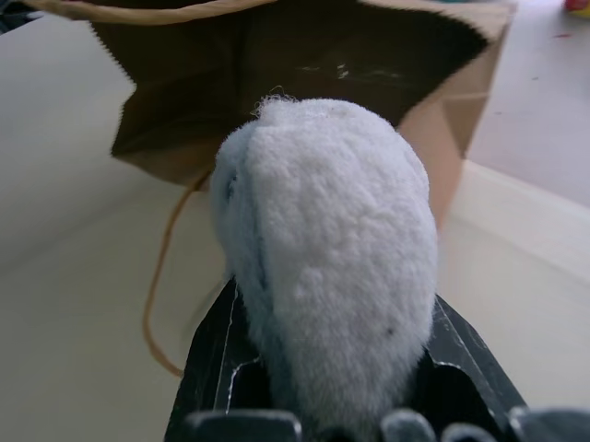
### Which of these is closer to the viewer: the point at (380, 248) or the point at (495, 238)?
The point at (380, 248).

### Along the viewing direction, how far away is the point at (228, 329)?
0.062 metres.

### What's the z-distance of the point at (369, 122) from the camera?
0.069 metres.

